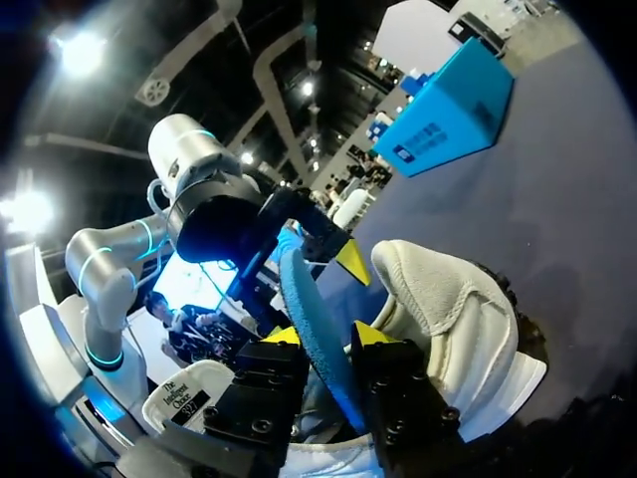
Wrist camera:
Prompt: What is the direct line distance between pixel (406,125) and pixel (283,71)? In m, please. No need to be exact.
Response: 6.5 m

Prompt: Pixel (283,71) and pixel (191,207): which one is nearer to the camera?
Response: pixel (191,207)

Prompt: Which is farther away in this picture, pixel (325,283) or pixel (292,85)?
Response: pixel (292,85)

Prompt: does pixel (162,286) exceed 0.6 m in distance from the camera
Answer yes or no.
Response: yes

